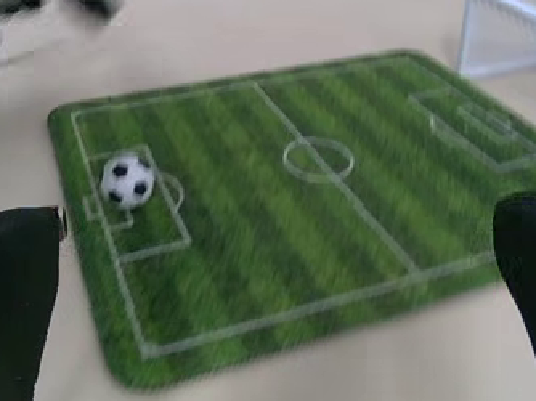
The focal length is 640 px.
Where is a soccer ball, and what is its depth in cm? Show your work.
Location: (127, 180)
Edges: (128, 154), (128, 209)
Apparent size = 209 - 154 = 55 px
Physical size: about 2.3 cm
Depth = focal length * physical size / apparent size = 640 * 2.3 / 55 = 26.8 cm
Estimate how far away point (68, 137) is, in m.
0.314
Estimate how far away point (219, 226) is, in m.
0.258
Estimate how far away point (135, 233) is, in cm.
25.4
